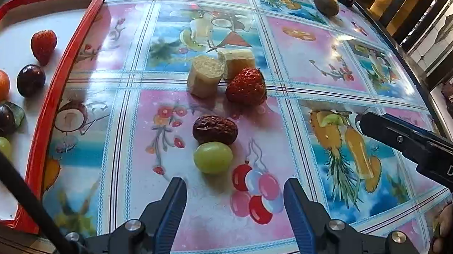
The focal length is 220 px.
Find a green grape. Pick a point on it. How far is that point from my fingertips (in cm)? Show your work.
Where the fingertips would meet: at (234, 182), depth ~ 13.1 cm
Green grape: at (212, 157), depth ~ 13.5 cm
Forward = object depth - fingertip depth = 13.5 - 13.1 = 0.4 cm
Right of the fingertips ~ -1.4 cm
Down from the fingertips ~ -1.5 cm
Straight-line distance = sqrt(forward**2 + right**2 + down**2) = sqrt(0.4**2 + (-1.4)**2 + (-1.5)**2) = 2.1 cm
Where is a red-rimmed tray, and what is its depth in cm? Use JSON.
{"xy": [69, 10], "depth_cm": 20.1}
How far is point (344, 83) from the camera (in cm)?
24.4
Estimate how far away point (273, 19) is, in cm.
28.1
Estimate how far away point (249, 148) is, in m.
0.166
